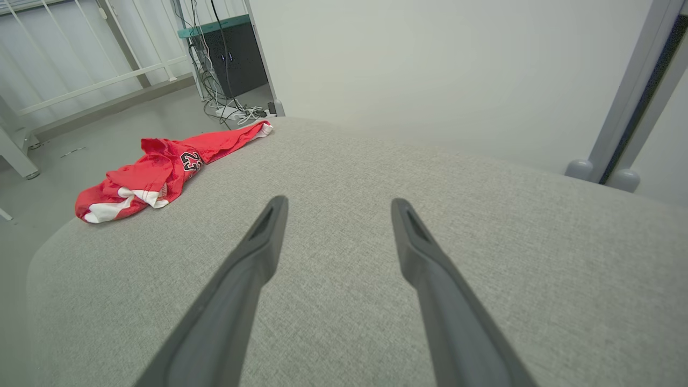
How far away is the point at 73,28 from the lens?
5.574 ft

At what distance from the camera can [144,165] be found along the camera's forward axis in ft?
1.26

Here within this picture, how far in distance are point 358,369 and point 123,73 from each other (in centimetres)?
271.3

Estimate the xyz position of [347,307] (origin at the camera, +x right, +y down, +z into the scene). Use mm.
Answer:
(4, 87, 192)

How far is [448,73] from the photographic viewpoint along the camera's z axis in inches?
22.63

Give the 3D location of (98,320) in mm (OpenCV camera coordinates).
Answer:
(-219, 117, 225)

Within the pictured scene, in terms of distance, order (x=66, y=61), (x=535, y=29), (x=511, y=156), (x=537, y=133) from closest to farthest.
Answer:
(x=535, y=29), (x=537, y=133), (x=511, y=156), (x=66, y=61)

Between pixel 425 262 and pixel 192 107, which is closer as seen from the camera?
pixel 425 262

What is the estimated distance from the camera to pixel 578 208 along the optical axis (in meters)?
0.24

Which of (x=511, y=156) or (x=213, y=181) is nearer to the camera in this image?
(x=213, y=181)

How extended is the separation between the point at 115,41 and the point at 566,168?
278.4 cm

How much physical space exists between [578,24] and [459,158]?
31.3 centimetres

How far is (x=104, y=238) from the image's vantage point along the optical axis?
1.031 ft

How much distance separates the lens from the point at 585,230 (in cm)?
21.9

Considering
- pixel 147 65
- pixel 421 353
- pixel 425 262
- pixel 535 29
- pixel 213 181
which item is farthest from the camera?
pixel 147 65

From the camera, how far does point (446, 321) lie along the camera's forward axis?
0.06 meters

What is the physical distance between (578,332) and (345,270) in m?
0.16

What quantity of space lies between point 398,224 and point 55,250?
454 mm

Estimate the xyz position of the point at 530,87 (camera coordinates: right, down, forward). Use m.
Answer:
(0.355, -0.194, 0.487)

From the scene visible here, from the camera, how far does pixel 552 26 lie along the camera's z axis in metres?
0.42

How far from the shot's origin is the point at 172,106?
199.2 centimetres

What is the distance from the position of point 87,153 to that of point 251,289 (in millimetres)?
2031
